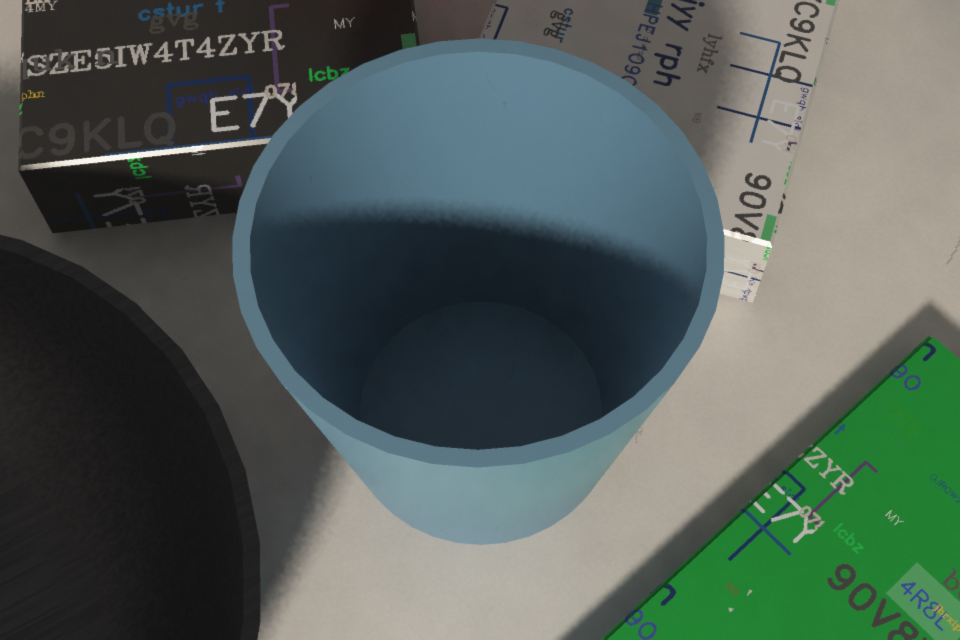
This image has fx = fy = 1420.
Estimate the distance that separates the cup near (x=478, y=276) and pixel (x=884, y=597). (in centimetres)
10.9 cm.

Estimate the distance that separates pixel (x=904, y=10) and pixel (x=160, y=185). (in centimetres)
19.2 cm.

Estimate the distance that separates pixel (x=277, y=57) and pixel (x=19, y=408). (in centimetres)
9.6 cm.

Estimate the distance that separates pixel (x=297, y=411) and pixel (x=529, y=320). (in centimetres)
5.6 cm.

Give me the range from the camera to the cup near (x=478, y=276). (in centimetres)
31.5 cm.

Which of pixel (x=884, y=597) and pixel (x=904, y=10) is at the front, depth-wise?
Pixel (x=884, y=597).

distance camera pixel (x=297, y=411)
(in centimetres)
31.5 cm.

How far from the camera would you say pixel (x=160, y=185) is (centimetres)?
32.3 cm.

